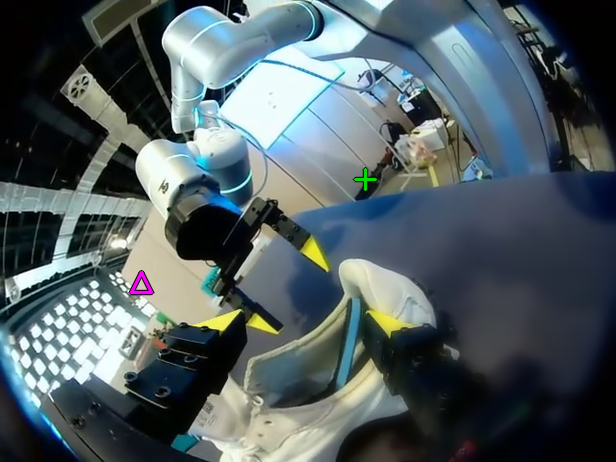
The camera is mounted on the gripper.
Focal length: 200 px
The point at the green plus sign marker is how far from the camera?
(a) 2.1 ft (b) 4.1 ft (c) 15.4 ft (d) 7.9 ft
d
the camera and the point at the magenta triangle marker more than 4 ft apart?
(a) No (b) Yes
b
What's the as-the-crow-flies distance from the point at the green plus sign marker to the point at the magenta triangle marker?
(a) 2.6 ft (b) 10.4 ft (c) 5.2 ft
b
